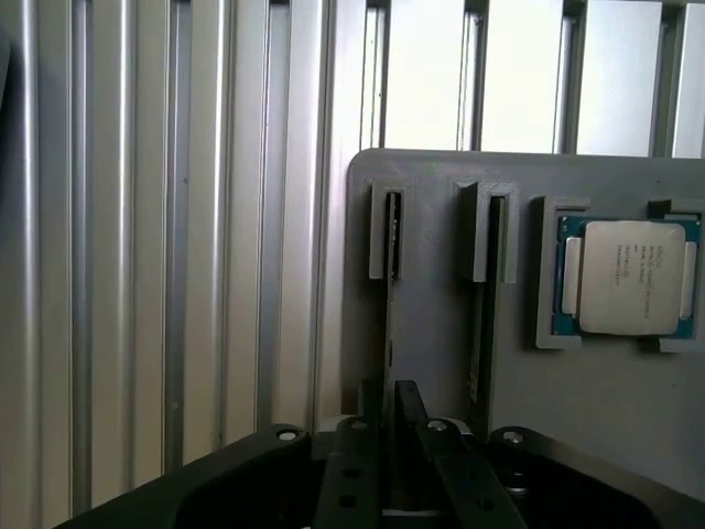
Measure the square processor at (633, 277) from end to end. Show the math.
Actual span ≈ 5.1 cm
Edge pixels: (557, 275), (693, 279)
Span in the image = √((693 - 557)² + (279 - 275)²) = 136 px
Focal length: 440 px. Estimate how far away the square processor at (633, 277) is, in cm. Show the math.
Distance from the camera = focal length · actual span / span in the image = 440 · 5.1 / 136 = 16.5 cm
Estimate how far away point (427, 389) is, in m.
0.176
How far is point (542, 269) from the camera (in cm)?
16.2
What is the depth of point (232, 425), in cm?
18.5
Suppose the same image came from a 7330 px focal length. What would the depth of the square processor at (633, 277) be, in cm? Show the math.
Distance from the camera = focal length · actual span / span in the image = 7330 · 5.1 / 136 = 274.9 cm
